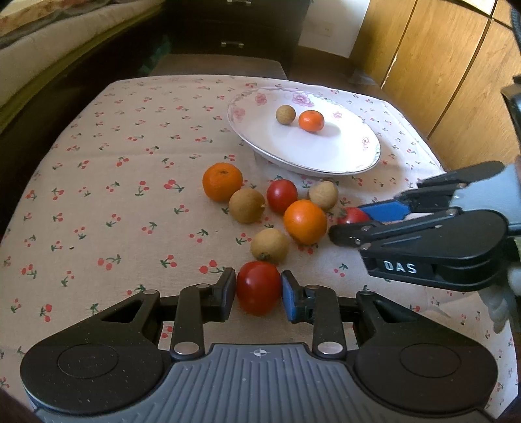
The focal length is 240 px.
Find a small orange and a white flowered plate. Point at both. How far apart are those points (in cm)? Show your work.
Small orange: at (221, 178), depth ≈ 19.4 cm
White flowered plate: at (346, 147), depth ≈ 28.6 cm
Difference across the image ≈ 15.2 cm
Depth difference = 28.6 - 19.4 = 9.2 cm
Straight-line distance = sqrt(difference across the image^2 + depth difference^2) = sqrt(15.2^2 + 9.2^2) = 17.8 cm
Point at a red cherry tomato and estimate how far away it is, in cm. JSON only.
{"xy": [355, 215], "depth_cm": 19.6}
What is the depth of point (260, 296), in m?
0.135
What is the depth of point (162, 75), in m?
0.374
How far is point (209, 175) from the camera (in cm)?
19.5
